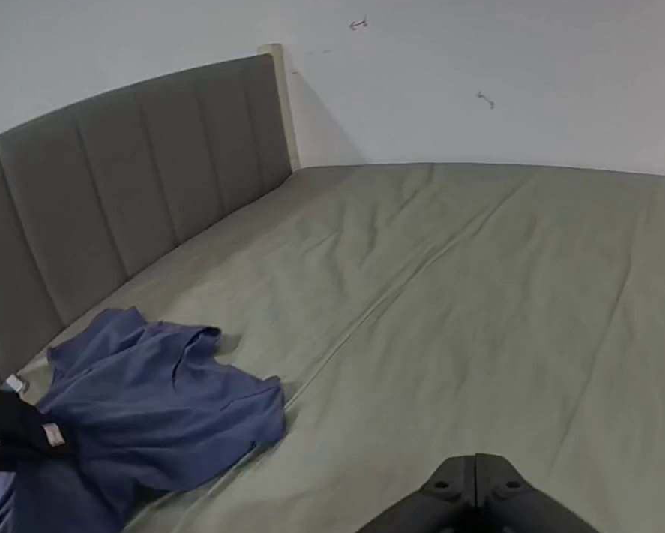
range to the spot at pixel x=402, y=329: 48.8 cm.
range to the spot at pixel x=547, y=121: 89.3 cm.
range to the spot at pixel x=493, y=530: 7.3 cm.
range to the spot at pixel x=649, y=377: 31.9 cm.
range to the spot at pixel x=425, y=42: 96.1 cm.
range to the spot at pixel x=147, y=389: 47.3 cm.
